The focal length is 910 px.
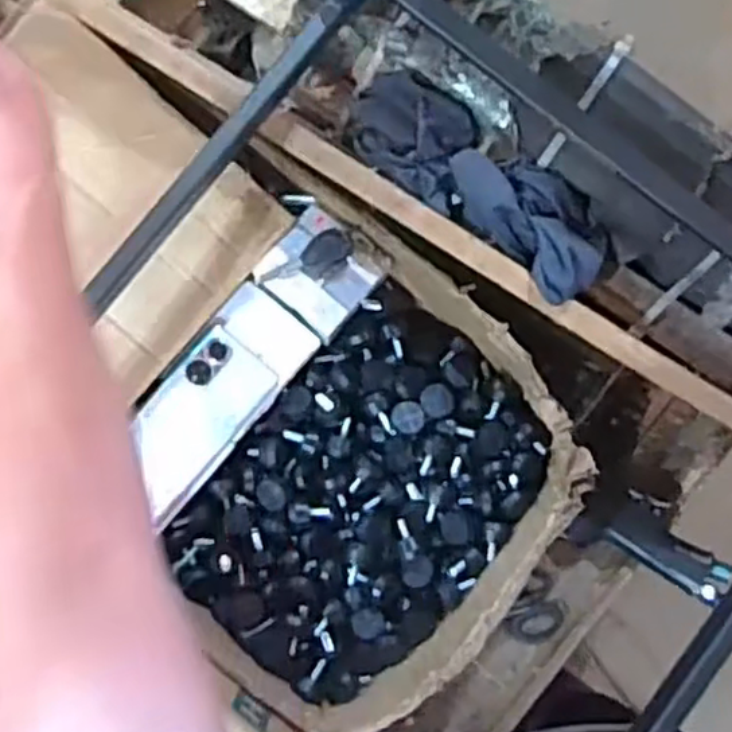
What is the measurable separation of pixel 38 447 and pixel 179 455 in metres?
0.302

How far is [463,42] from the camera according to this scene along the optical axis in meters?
0.646

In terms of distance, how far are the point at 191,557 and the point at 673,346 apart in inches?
16.66

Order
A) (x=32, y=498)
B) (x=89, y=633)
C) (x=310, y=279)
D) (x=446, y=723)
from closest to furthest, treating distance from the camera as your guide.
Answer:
(x=89, y=633), (x=32, y=498), (x=310, y=279), (x=446, y=723)

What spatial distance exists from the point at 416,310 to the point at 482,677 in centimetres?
36.0

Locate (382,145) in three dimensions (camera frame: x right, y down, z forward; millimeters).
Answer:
(13, -170, 700)

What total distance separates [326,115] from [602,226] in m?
0.231

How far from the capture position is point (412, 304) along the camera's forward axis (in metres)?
0.766

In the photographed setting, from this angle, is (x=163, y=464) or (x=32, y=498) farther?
(x=163, y=464)

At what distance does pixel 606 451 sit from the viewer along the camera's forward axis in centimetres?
86.4

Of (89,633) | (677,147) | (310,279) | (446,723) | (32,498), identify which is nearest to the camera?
(89,633)

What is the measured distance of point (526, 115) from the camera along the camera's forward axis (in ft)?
2.180

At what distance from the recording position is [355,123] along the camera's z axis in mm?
714

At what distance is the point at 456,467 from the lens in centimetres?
76.1

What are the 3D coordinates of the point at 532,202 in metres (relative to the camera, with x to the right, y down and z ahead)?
(0.124, -0.123, 0.680)

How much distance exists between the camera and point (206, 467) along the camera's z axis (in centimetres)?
74.1

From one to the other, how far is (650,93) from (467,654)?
1.438ft

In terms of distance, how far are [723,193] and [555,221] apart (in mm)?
125

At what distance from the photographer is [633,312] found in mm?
713

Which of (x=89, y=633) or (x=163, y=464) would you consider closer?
(x=89, y=633)

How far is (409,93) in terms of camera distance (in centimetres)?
68.9

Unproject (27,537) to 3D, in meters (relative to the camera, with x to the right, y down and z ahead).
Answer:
(-0.151, 0.076, 0.406)
